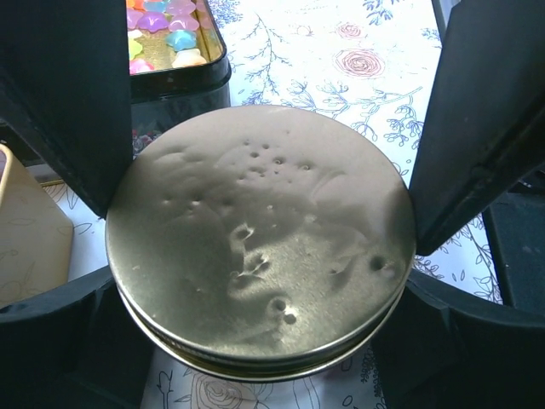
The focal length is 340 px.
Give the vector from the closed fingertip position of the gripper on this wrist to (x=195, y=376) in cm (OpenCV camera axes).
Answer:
(-2.6, 4.6, -2.2)

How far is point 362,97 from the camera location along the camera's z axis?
218 mm

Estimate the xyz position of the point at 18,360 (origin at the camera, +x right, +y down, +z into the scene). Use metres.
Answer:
(-0.044, 0.027, 0.058)

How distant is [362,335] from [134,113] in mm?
130

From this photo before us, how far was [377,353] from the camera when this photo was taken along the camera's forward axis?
0.12m

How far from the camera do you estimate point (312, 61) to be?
237 millimetres

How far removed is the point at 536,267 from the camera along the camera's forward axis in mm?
161

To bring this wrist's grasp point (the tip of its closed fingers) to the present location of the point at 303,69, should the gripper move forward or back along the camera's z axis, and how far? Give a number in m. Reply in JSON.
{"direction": "forward", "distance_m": 0.082}

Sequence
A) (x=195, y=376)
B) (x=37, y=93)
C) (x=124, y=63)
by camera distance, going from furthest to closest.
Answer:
(x=195, y=376) → (x=124, y=63) → (x=37, y=93)

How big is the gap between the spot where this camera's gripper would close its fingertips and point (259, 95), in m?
0.11

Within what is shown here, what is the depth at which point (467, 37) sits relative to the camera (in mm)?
68

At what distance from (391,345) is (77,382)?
0.09 metres

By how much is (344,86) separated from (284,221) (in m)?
0.17

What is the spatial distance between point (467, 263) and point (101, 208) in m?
0.16

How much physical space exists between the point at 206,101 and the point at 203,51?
0.306ft

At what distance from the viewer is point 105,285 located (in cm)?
9.2

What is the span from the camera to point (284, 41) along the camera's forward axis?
0.816 ft

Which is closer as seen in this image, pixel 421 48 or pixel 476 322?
pixel 476 322

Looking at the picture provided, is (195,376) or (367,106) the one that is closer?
(195,376)

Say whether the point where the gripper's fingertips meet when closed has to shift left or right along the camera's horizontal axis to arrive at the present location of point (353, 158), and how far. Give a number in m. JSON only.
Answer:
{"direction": "right", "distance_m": 0.027}

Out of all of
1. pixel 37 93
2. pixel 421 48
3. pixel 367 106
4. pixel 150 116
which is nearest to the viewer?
pixel 37 93

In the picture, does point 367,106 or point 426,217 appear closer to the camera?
point 426,217

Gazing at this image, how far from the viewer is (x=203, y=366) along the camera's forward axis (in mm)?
75

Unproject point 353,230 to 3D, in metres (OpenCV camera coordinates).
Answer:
(0.022, 0.006, 0.083)

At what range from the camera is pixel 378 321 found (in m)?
0.07

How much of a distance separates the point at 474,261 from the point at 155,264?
149 mm

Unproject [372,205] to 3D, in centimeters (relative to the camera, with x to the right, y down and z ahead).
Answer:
(2.8, -0.1, 8.8)
